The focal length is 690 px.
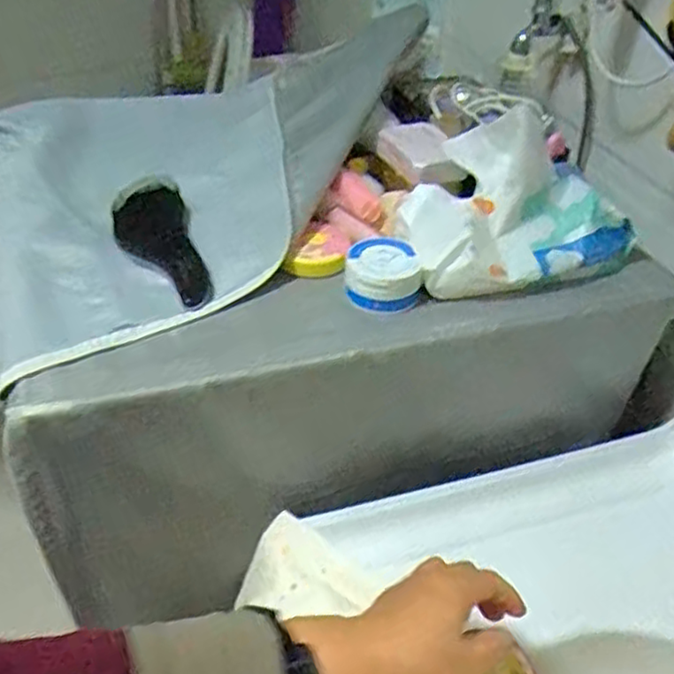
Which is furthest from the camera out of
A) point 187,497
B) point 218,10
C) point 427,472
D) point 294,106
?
point 218,10

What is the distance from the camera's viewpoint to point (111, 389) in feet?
1.70

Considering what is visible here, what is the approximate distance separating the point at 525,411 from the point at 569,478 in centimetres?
7.4

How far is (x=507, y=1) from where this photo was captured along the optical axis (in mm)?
1198

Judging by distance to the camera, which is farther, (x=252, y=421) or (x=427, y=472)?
(x=427, y=472)

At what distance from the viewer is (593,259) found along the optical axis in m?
0.64

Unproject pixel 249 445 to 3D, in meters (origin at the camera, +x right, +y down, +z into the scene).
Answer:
(-0.076, 0.095, 0.600)

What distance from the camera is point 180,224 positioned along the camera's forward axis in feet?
2.28

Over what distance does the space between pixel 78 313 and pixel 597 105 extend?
0.62 meters

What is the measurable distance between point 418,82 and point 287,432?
54.5 cm

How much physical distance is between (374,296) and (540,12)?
43.9cm

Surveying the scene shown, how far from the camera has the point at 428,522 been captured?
1.974 ft

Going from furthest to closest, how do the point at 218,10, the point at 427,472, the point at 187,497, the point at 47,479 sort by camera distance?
the point at 218,10 > the point at 427,472 > the point at 187,497 > the point at 47,479

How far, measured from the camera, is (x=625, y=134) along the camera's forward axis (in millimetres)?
775

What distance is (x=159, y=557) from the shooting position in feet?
2.14

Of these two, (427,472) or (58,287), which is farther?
(427,472)

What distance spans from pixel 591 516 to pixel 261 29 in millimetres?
1406

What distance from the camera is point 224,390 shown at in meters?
0.54

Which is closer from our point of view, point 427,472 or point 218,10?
point 427,472

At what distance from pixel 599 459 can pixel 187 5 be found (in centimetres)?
159.8

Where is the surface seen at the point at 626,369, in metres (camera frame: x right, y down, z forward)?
(0.287, 0.032, 0.678)

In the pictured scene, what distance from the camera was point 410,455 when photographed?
26.24 inches

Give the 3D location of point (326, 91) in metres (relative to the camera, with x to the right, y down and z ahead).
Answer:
(-0.012, -0.291, 0.811)
